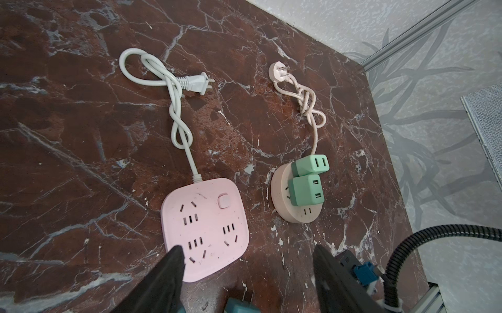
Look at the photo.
Looking at the pink square power strip, how wide is it? Measure in cm. No need to be exact. Leave out the unit. 10
the green plug @ x=304, y=186 how wide
Measure in cm. No need to be exact. Leave out the unit. 5
Which is farther from the spot the photo was taken from, the pink square power strip or the round beige socket? round beige socket
